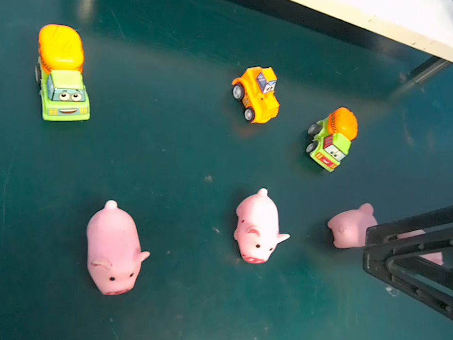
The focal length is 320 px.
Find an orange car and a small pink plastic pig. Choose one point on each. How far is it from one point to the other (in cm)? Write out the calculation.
Orange car: at (252, 87), depth ≈ 27.9 cm
Small pink plastic pig: at (116, 256), depth ≈ 17.9 cm
Offset across the image ≈ 15.0 cm
Depth offset = 27.9 − 17.9 = 10.0 cm
Straight-line distance = √(offset across the image² + depth offset²) = √(15.0² + 10.0²) = 18.0 cm
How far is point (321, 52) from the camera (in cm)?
37.8
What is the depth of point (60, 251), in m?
0.19
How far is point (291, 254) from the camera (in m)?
0.26
